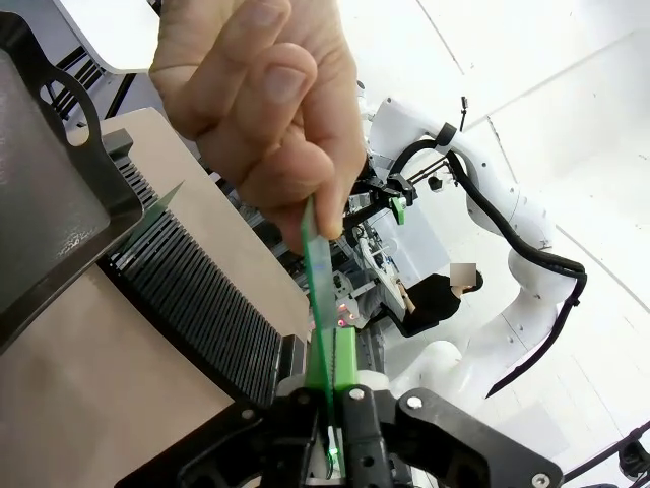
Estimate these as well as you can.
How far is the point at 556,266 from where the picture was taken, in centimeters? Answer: 55.5
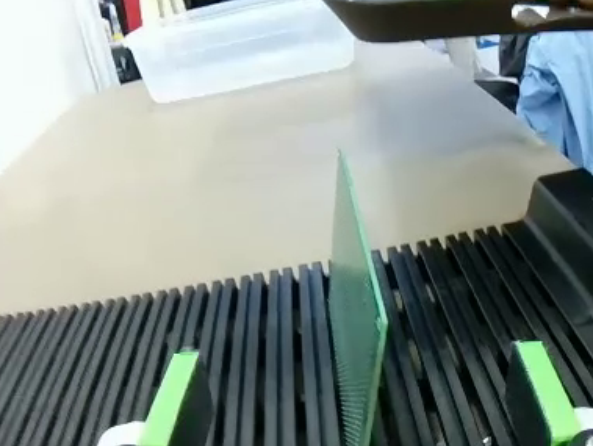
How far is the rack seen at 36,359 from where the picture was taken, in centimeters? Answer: 27.7
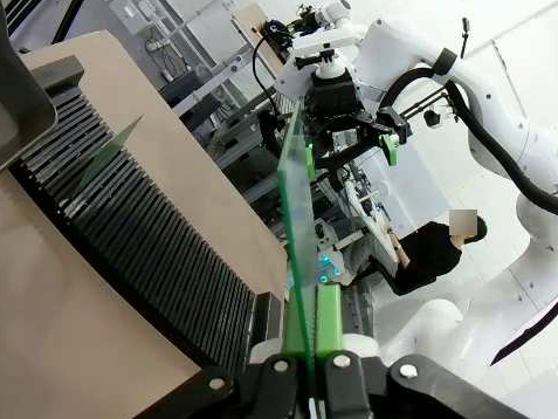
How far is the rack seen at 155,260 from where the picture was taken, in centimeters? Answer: 49.4
